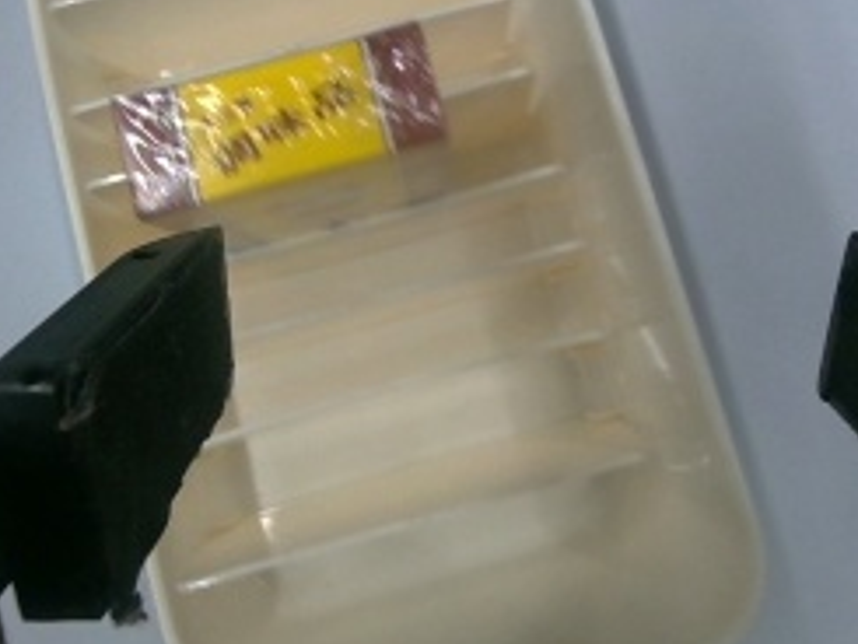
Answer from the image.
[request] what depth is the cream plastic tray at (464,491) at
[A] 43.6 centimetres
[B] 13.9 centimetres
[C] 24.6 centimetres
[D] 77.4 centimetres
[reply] [C] 24.6 centimetres
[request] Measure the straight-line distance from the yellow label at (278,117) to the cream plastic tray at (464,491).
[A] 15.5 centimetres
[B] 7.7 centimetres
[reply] [A] 15.5 centimetres
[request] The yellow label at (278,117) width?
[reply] 2.1 centimetres
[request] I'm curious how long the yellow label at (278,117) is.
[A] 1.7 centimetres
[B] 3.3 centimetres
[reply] [B] 3.3 centimetres
